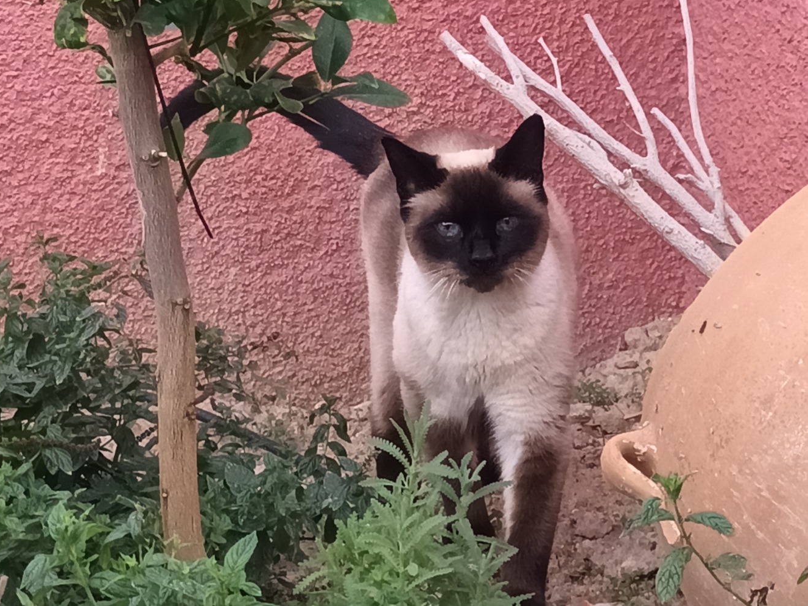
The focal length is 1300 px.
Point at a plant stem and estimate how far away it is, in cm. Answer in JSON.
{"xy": [162, 291], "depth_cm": 79.1}
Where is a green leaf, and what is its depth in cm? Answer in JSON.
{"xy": [371, 92], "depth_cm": 81.0}
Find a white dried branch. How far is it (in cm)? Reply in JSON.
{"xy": [589, 155], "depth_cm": 104.4}
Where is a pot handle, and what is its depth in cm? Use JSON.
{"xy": [634, 470], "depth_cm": 83.6}
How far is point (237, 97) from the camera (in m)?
0.791
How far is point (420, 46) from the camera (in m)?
1.277
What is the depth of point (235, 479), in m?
0.947
